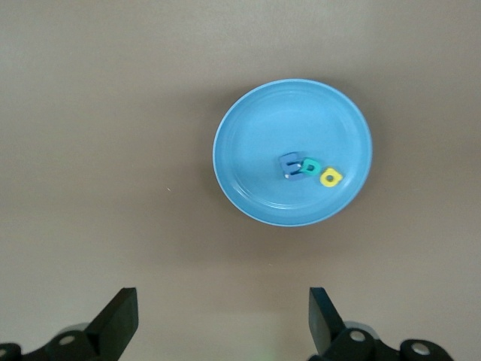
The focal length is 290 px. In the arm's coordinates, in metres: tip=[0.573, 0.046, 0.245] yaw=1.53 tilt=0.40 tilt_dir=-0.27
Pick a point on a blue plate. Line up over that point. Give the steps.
Blue plate: at (248, 143)
Going straight down, the gripper lands at: (252, 145)
Error right in the picture ≈ -0.005 m
Error up in the picture ≈ 0.004 m
Picture right, in the arm's axes = (cos(yaw), sin(yaw)) = (cos(1.53), sin(1.53)) = (0.041, 0.999)
Picture up, in the arm's axes = (-sin(yaw), cos(yaw)) = (-0.999, 0.041)
Move = error right × picture right + error up × picture up = -0.005 × (0.041, 0.999) + 0.004 × (-0.999, 0.041) = (-0.004, -0.005) m
New position = tip + move = (0.573, 0.046) + (-0.004, -0.005) = (0.569, 0.041) m
Length of the move = √((-0.004)² + (-0.005)²) = 0.006 m
Lined up before moving (within 0.02 m)? 0.006 < 0.02, so yes
